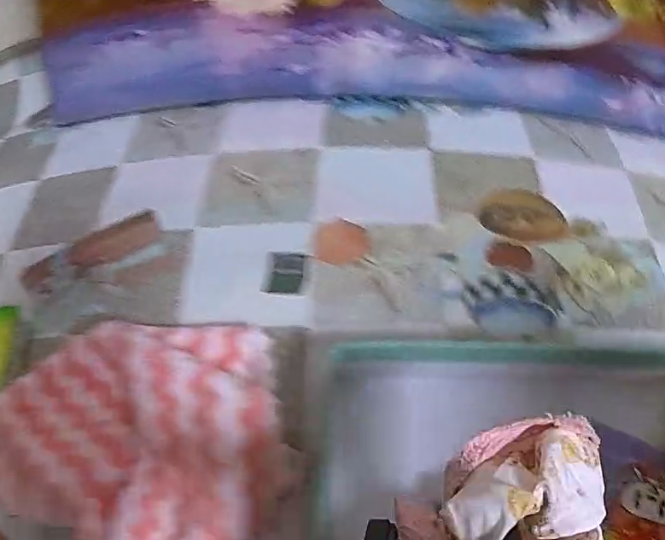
1. Is the spot at pixel (309, 537) out past 33cm from the camera?
Nope.
2. Which one is closer to the lens, the spot at pixel (615, 254) or the spot at pixel (225, 514), in this image?
The spot at pixel (225, 514) is the nearer one.
3. What is the Euclidean distance between the spot at pixel (651, 125) and the spot at pixel (228, 517)?
About 38.5cm.
4. Give the depth of the spot at pixel (651, 125) relative to the camera.
Roughly 34.0cm from the viewpoint.
5. Can you tell how far the spot at pixel (228, 517) is from the camera?
The depth is 17.6cm.
6. Is the spot at pixel (147, 253) less than 50cm away from where the picture was taken?
Yep.
7. Compute the depth of the spot at pixel (113, 305) in camera coordinates.
Somewhere near 26.8cm.
